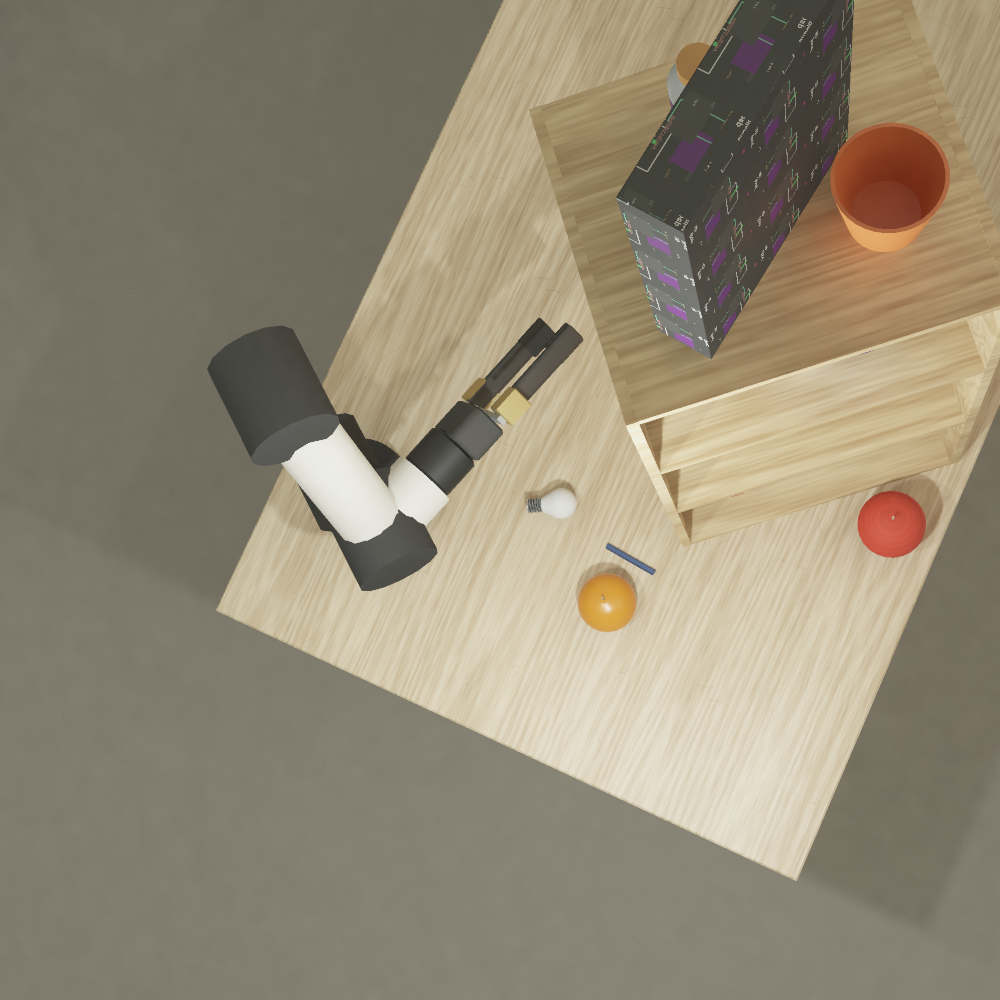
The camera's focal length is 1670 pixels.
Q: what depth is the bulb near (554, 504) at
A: Roughly 1.82 meters from the viewpoint.
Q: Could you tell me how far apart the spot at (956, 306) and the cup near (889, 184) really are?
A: That's roughly 0.11 meters.
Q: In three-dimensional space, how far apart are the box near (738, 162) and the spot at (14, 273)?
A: That's roughly 2.20 meters.
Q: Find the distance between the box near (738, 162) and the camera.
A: That's 1.02 meters.
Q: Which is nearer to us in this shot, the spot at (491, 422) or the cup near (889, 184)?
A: The cup near (889, 184) is closest.
